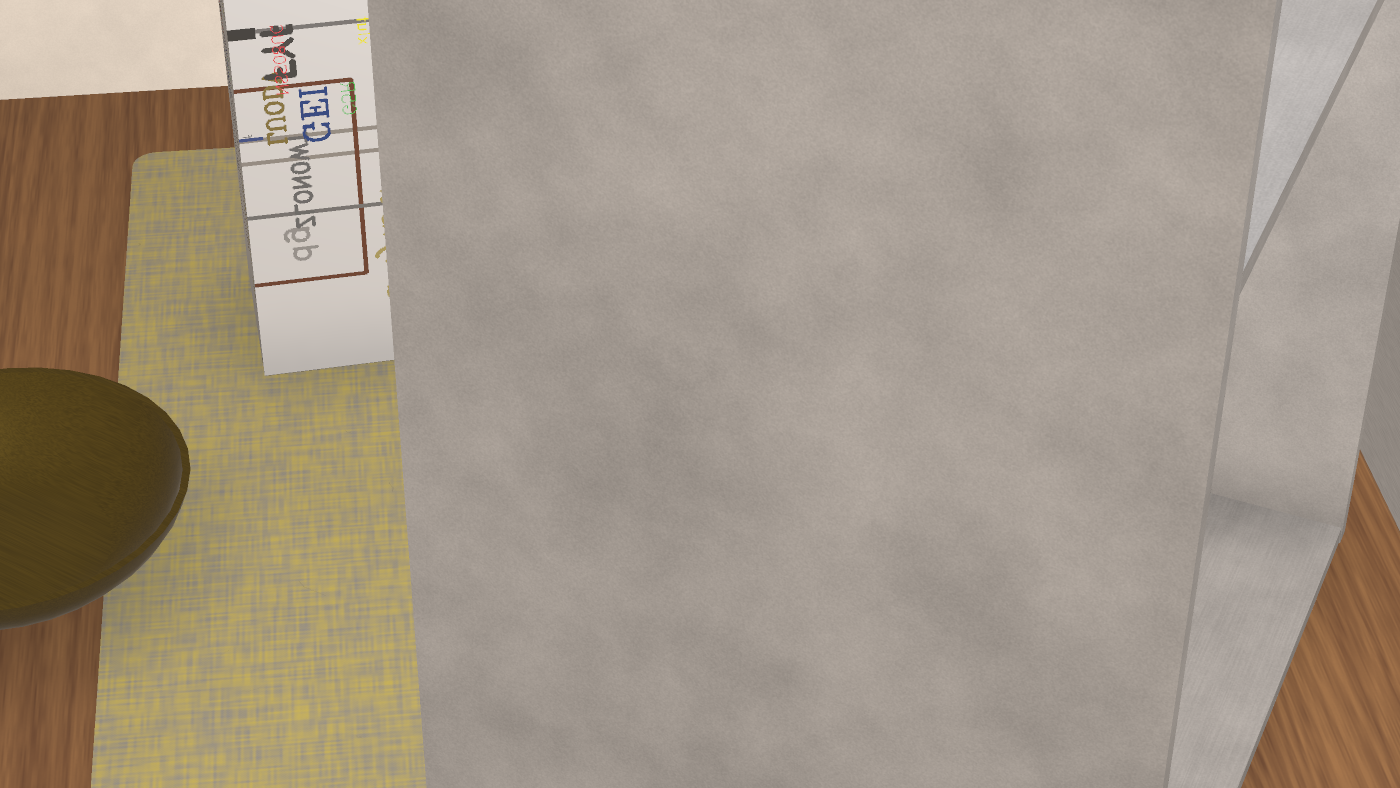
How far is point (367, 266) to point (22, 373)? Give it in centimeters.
14.2
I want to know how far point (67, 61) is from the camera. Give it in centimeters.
150.6
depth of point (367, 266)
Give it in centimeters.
117.1
